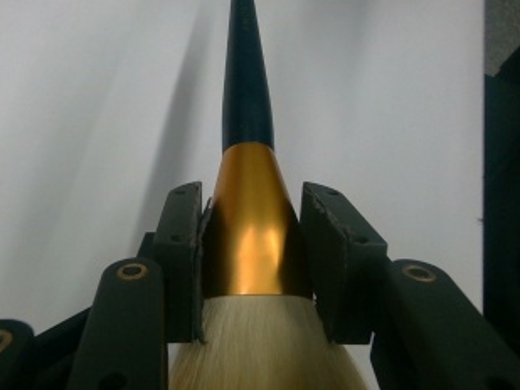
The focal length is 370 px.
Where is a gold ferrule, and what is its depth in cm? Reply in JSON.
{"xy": [253, 244], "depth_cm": 8.0}
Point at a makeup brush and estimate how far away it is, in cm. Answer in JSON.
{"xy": [266, 352], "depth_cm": 6.4}
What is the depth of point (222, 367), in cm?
6.3
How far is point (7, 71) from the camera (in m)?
0.20
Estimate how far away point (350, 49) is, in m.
0.23
